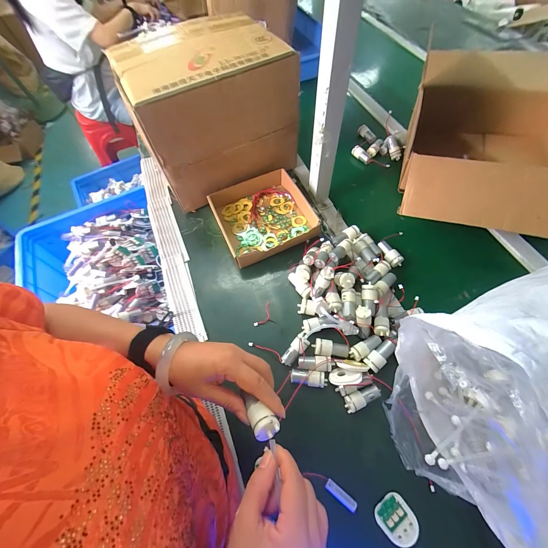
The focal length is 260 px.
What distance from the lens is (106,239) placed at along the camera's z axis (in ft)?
2.50

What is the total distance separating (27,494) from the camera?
0.15 metres

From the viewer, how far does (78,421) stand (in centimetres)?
18.0

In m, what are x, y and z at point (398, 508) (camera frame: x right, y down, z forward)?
(0.184, 0.345, 0.388)

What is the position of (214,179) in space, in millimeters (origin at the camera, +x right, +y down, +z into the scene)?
(-144, -228, 637)

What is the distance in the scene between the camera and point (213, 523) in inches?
10.90

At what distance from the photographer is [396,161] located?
76.1cm

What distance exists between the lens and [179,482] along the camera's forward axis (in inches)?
8.50

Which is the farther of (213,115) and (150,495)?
(213,115)

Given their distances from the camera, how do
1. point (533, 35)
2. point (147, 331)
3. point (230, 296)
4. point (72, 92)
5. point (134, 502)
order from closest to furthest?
point (134, 502)
point (147, 331)
point (230, 296)
point (72, 92)
point (533, 35)

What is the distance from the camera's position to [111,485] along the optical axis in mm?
178

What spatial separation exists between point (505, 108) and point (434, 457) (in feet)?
2.84

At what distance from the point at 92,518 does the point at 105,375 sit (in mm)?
87

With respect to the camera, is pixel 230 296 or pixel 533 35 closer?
pixel 230 296

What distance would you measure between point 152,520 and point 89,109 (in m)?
1.69

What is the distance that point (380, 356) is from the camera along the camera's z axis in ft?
1.55

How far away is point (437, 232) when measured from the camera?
0.60m

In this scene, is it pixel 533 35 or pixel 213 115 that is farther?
pixel 533 35

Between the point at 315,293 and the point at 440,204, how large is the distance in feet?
1.12

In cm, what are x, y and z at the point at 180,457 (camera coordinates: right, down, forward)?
(-8.2, 16.1, 23.1)

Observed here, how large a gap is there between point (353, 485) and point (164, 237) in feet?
2.09

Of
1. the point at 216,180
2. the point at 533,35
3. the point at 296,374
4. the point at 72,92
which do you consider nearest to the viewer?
the point at 296,374

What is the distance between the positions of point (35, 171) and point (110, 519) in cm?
246.6
